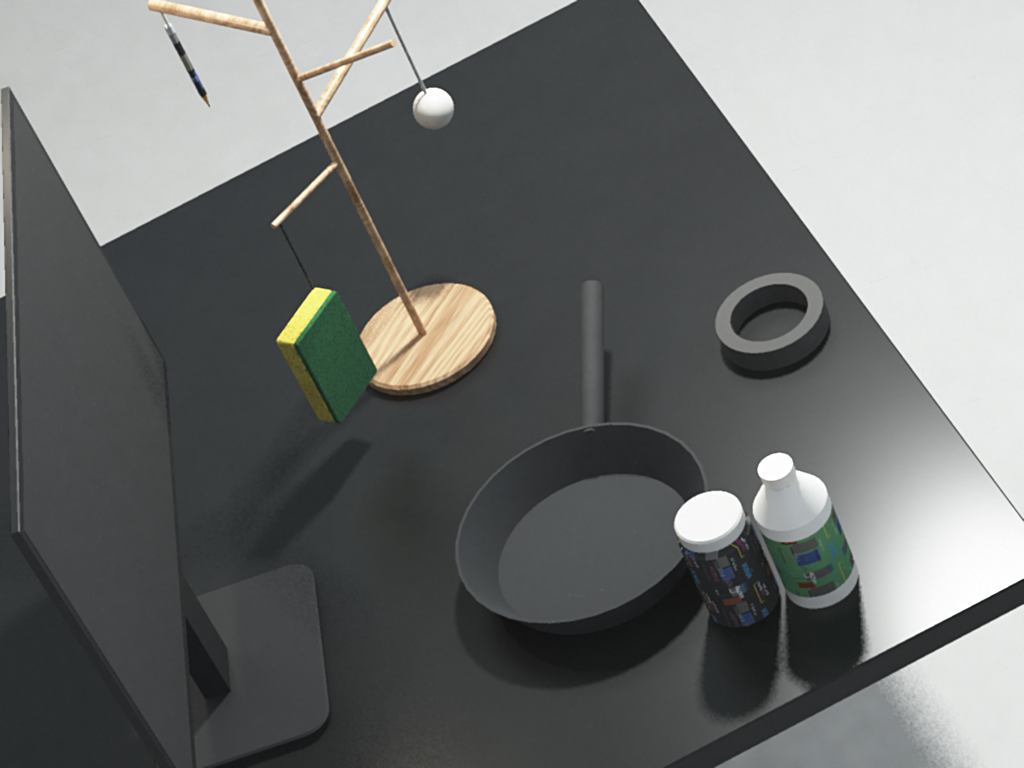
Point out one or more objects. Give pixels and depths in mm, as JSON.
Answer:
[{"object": "pan", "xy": [581, 514], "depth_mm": 3166}, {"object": "pencil", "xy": [186, 63], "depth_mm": 3255}]

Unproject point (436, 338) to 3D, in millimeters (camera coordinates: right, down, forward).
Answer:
(-74, -45, 3392)

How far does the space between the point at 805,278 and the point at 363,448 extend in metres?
0.458

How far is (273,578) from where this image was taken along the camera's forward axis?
323.5cm

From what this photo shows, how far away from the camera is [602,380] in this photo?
10.564ft

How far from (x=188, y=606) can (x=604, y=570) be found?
1.233 ft

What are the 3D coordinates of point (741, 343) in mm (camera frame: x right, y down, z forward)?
(215, -38, 3225)

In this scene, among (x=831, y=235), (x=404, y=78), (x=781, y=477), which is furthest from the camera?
(x=404, y=78)

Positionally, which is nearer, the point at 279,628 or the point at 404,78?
the point at 279,628

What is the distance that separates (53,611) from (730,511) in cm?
74.1

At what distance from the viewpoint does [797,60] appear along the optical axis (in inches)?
183.24

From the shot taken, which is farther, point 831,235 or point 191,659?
point 831,235

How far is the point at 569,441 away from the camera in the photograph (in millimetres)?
3189

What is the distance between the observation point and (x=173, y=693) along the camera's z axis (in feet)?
9.544

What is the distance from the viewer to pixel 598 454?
125.50 inches

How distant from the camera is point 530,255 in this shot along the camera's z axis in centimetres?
345.5

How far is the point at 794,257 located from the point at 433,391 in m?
0.374

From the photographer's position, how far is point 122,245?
369.4 centimetres
